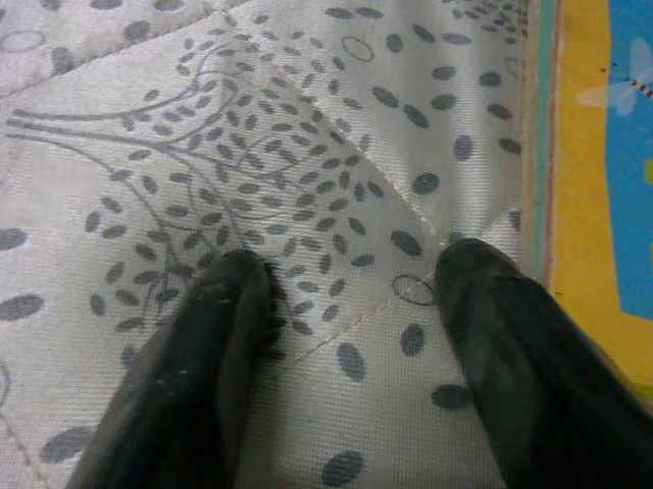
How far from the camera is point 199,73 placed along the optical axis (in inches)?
4.76

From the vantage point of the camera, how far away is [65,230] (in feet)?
0.310

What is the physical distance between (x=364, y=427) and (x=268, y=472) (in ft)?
0.069

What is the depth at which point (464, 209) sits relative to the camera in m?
0.110

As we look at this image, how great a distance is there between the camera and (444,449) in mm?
83

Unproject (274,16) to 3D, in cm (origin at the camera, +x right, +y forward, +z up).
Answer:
(-1.7, 13.2, 7.3)

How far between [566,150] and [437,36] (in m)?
0.061

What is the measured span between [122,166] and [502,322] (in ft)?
0.306

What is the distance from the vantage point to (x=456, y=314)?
0.084 m

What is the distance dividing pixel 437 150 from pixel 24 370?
10.8 cm

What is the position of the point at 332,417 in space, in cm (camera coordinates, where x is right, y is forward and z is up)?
(0.1, 8.5, -3.5)

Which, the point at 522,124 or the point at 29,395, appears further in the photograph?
the point at 522,124

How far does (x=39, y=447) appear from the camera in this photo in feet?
0.251

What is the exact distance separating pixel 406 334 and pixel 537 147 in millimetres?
59

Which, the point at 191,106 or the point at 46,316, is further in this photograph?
the point at 191,106

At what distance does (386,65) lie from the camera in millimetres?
128

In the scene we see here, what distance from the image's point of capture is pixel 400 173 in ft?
0.367

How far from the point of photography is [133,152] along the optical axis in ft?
0.346

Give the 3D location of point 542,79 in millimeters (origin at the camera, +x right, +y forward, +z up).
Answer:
(60, 115, 46)

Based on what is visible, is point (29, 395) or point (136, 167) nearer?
point (29, 395)

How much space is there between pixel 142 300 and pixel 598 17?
0.479 feet
